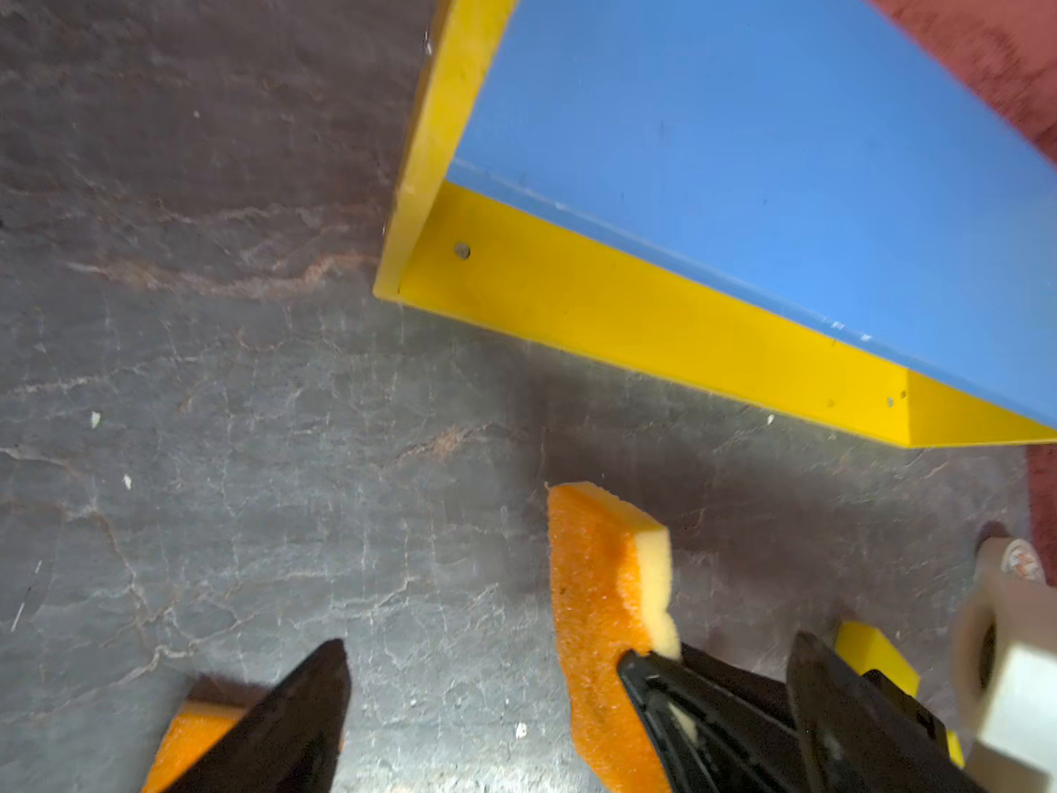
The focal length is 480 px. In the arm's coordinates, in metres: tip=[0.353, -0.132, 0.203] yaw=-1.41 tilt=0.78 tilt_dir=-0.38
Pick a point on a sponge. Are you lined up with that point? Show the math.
Sponge: pixel (608, 544)
Going straight down, the gripper lands at: (403, 553)
Error right in the picture ≈ 0.046 m
Error up in the picture ≈ 0.014 m
Picture right, in the arm's axes = (cos(yaw), sin(yaw)) = (cos(-1.41), sin(-1.41)) = (0.160, -0.987)
Picture up, in the arm's axes = (-sin(yaw), cos(yaw)) = (0.987, 0.160)
Move = error right × picture right + error up × picture up = 0.046 × (0.160, -0.987) + 0.014 × (0.987, 0.160) = (0.021, -0.043) m
Goal = tip + move = (0.353, -0.132) + (0.021, -0.043) = (0.374, -0.175) m
Distance to move = √(0.021² + (-0.043)²) = 0.048 m
Lined up (within 0.02 m)? 0.048 ≥ 0.02, so no
